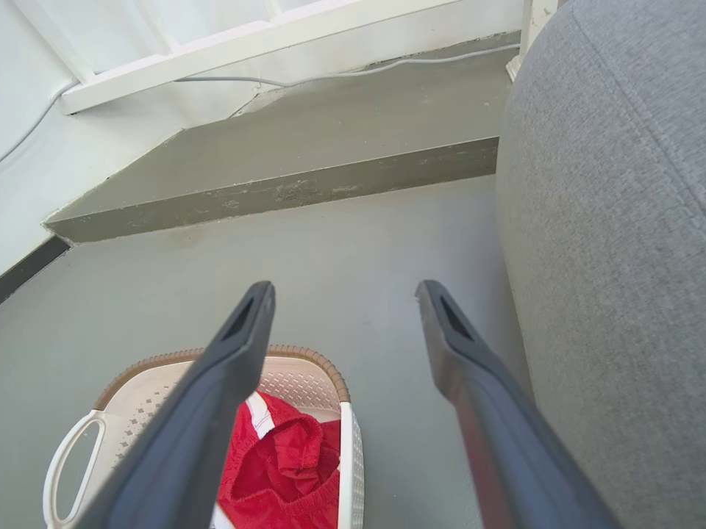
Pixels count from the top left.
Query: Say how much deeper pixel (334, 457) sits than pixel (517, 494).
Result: 30.2 cm.
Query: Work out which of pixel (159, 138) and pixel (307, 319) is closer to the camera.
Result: Pixel (307, 319).
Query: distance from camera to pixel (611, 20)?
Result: 22.3 cm.
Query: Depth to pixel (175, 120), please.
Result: 82.2 cm.
